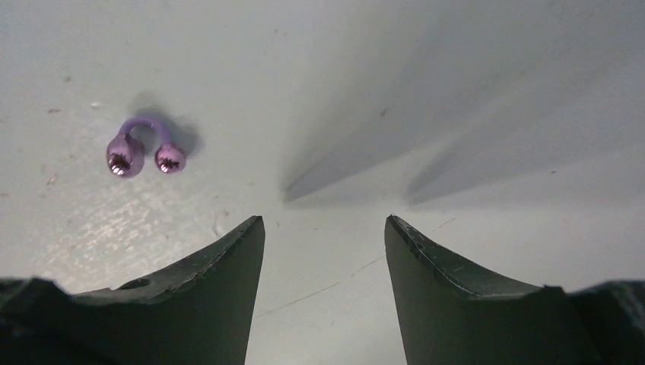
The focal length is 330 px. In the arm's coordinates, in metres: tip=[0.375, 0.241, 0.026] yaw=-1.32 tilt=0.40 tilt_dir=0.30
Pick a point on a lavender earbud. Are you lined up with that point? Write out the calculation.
Lavender earbud: pixel (126, 151)
Where the gripper would land: (324, 208)
Gap right in the picture: about -0.082 m
Gap up in the picture: about 0.033 m
Picture right, in the arm's axes = (cos(yaw), sin(yaw)) = (cos(-1.32), sin(-1.32)) = (0.248, -0.969)
Picture up, in the arm's axes = (-sin(yaw), cos(yaw)) = (0.969, 0.248)
Move = gap right * picture right + gap up * picture up = -0.082 * (0.248, -0.969) + 0.033 * (0.969, 0.248) = (0.012, 0.088) m
Goal = tip + move = (0.375, 0.241) + (0.012, 0.088) = (0.387, 0.329) m
Length of the move = sqrt(0.012^2 + 0.088^2) = 0.089 m
Lined up (within 0.02 m)? 0.089 >= 0.02, so no
